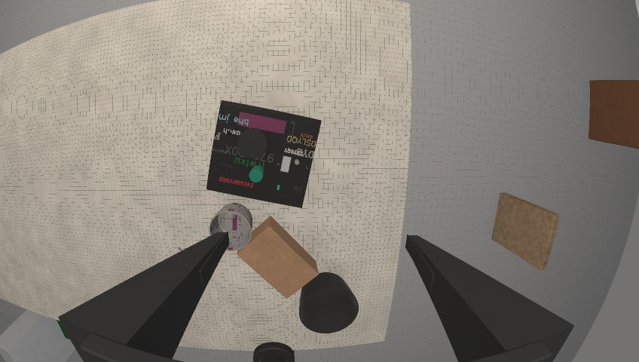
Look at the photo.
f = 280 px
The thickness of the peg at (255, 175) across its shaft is 18mm.
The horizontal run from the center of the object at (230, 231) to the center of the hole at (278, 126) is 171mm.
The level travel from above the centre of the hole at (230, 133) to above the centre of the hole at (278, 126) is 70mm.
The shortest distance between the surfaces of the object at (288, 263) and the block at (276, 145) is 35mm.
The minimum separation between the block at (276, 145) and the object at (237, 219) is 22mm.
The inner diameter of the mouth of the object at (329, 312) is 98mm.
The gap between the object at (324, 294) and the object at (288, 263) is 13mm.
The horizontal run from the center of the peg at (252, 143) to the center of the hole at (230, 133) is 37mm.
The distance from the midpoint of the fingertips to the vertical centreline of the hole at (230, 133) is 99mm.
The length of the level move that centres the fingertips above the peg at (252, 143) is 63mm.
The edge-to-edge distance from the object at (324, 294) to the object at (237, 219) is 131mm.
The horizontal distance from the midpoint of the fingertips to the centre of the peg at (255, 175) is 56mm.
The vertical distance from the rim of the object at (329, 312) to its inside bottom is 61mm.
